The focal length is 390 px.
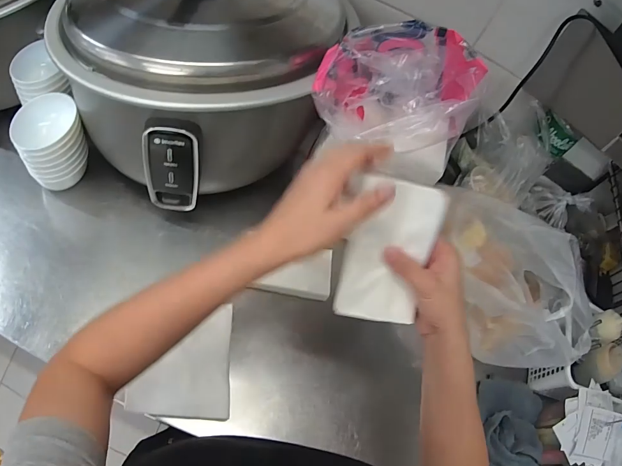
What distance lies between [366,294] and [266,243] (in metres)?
0.117

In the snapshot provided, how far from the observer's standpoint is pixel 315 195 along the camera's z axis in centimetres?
31.2

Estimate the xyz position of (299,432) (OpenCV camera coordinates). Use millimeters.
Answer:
(-12, 265, 474)

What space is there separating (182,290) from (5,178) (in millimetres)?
494

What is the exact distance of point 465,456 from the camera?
13.50 inches

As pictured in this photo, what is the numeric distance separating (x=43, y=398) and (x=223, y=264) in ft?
0.612

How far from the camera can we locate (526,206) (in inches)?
28.37

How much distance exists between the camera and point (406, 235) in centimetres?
35.5

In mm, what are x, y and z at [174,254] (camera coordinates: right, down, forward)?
(-201, 31, 555)

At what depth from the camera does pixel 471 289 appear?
52.0 cm

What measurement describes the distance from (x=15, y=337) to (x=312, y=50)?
1.776 feet

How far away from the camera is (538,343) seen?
488mm

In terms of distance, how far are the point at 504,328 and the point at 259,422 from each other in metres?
0.374

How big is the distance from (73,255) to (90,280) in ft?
0.165

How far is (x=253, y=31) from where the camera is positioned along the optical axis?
41.9 cm

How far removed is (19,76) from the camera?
45.5cm

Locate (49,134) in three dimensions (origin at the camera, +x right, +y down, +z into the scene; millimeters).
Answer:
(-376, -149, 467)

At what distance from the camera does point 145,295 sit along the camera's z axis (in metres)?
0.292
